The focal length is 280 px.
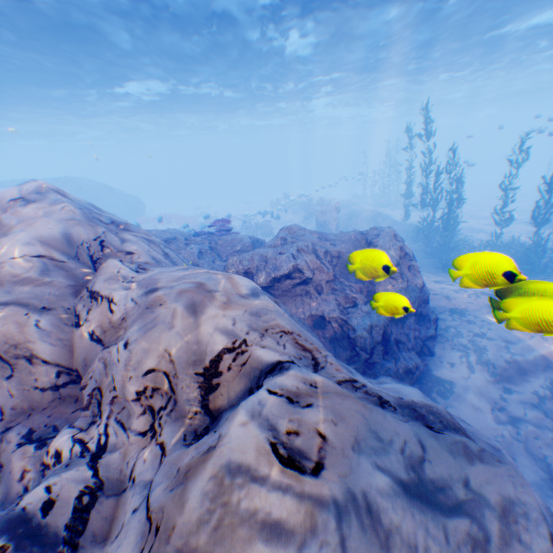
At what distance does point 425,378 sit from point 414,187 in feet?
197

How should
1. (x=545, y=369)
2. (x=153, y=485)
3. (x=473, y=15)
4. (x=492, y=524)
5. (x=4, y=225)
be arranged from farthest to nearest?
(x=473, y=15)
(x=545, y=369)
(x=4, y=225)
(x=153, y=485)
(x=492, y=524)

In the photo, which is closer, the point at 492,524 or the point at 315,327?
the point at 492,524

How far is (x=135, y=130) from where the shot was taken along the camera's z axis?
4200 cm

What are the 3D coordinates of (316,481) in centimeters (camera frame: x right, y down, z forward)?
(20, 104, 140)

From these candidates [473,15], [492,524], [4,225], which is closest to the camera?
[492,524]

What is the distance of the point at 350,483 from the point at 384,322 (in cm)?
550

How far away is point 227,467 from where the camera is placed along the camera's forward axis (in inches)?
55.8

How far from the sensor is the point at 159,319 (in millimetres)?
2801

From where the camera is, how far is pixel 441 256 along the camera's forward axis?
49.0 feet

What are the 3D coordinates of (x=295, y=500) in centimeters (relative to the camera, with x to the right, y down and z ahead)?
(9, 108, 134)

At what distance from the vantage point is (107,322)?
3.27m

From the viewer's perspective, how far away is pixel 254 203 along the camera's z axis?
50031 mm

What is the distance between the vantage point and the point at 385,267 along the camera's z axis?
397 cm

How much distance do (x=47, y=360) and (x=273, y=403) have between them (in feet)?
9.90

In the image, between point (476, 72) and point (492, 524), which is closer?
point (492, 524)

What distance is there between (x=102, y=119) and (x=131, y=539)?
42.2 metres

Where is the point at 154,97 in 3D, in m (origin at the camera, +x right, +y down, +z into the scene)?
(-11.38, -16.69, 25.73)

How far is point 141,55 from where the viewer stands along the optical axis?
17.0 m

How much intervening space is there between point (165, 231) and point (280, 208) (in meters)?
20.0

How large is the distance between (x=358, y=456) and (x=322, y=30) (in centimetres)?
2080

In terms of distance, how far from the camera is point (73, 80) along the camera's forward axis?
20125 mm

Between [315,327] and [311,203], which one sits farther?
[311,203]
